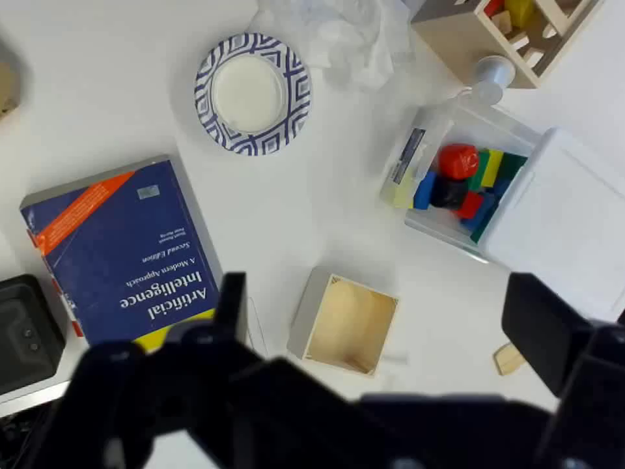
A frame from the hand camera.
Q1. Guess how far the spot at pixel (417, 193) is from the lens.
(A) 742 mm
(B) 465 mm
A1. A

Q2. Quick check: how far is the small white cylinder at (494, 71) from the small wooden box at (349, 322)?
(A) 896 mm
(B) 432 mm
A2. B

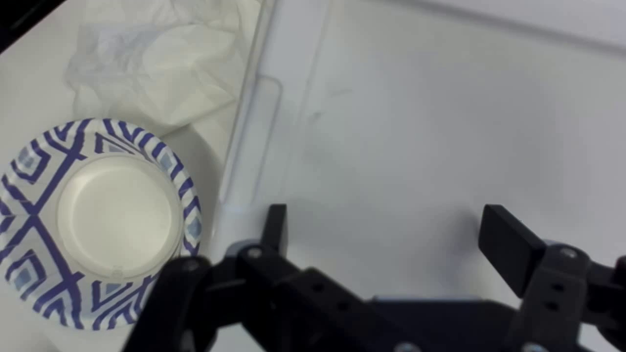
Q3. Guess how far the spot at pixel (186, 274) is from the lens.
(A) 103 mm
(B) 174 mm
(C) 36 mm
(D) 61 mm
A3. A

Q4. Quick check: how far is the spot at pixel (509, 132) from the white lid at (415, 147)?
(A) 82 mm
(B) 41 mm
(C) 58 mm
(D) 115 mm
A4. B

